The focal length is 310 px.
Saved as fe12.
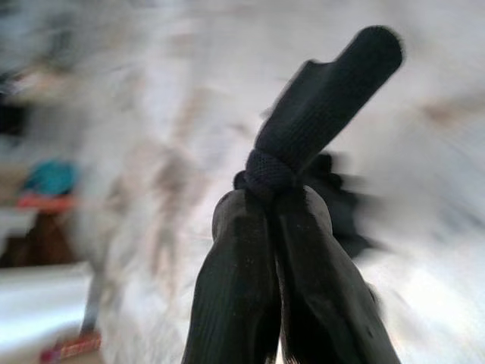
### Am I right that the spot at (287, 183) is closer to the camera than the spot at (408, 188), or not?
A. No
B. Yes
B. Yes

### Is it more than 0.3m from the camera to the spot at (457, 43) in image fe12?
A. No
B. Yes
B. Yes

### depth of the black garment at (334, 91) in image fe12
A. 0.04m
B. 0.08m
B. 0.08m

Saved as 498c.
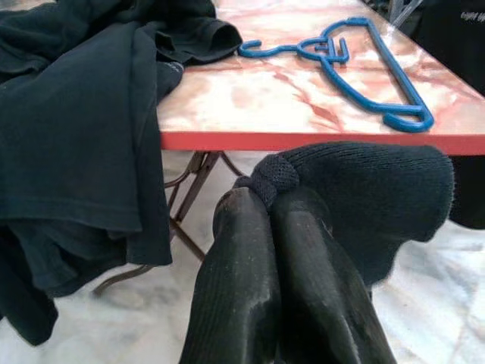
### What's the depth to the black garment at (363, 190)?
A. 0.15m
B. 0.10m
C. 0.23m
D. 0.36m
B. 0.10m

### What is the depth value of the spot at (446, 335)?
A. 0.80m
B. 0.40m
A. 0.80m

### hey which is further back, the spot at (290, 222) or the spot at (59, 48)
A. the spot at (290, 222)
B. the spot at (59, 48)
B. the spot at (59, 48)

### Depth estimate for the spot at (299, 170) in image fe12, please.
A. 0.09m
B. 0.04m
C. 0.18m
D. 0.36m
A. 0.09m

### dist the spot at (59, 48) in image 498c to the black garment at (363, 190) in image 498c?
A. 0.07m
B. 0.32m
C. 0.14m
B. 0.32m

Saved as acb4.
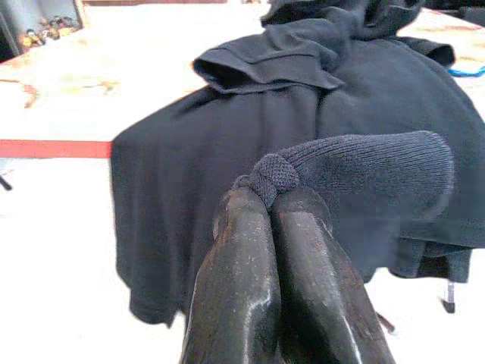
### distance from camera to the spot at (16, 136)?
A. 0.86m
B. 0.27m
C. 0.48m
B. 0.27m

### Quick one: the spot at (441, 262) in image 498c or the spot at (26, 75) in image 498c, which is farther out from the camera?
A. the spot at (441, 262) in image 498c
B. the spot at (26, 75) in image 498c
A. the spot at (441, 262) in image 498c

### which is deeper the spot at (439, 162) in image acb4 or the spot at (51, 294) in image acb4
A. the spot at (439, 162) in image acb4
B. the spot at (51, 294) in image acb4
B. the spot at (51, 294) in image acb4

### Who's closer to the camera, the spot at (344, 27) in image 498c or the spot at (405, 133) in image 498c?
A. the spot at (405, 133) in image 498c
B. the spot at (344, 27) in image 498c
A. the spot at (405, 133) in image 498c

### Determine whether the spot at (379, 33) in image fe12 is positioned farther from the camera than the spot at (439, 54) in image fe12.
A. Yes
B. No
B. No

